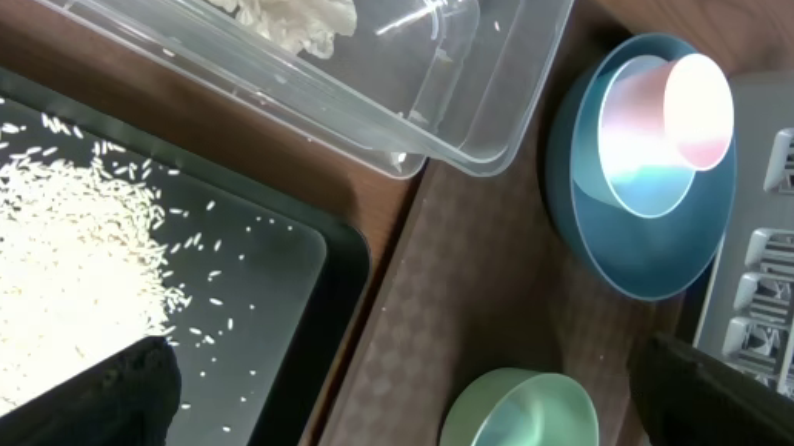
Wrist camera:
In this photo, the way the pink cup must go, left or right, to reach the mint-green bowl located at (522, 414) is left.
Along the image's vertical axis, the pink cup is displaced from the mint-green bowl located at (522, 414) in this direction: up.
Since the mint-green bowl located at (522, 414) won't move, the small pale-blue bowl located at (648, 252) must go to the left in the image to meet it.
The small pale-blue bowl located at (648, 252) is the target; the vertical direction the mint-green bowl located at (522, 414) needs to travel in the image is up.
